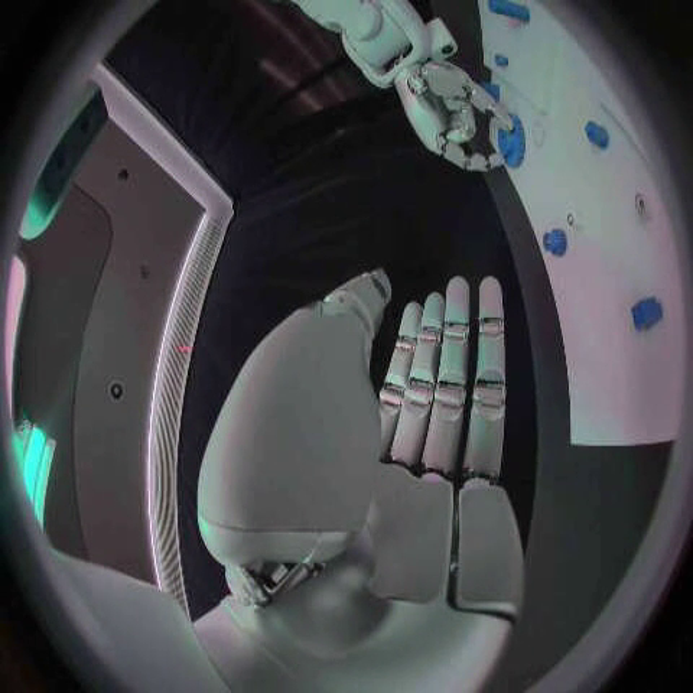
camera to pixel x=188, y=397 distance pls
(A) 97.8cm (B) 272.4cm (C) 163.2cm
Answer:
A
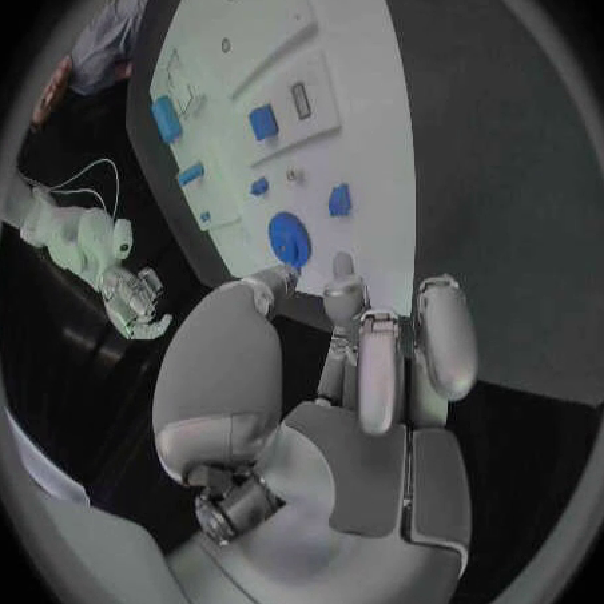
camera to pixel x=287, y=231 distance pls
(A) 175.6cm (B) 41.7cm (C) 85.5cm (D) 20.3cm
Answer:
D
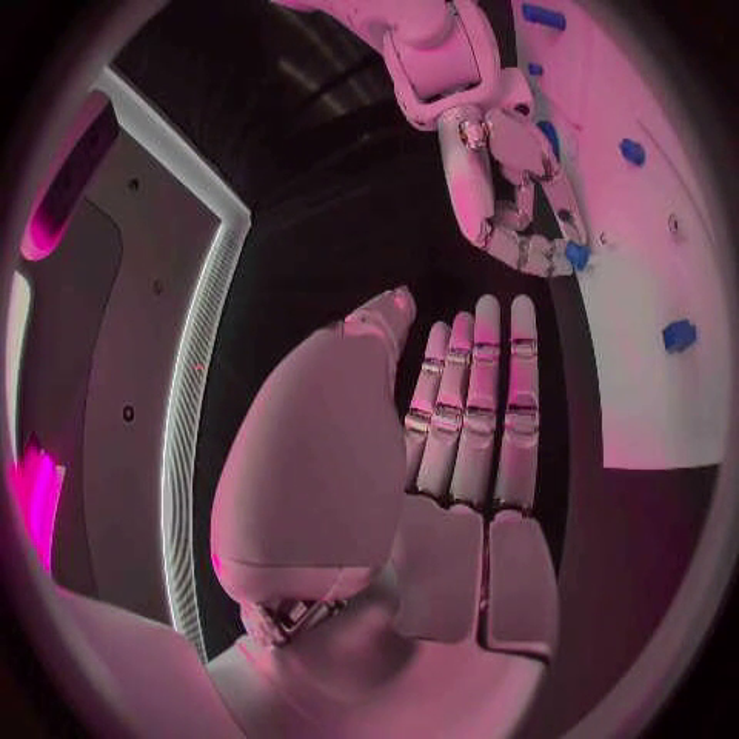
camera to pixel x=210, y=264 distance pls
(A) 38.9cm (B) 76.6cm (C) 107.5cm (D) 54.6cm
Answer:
C
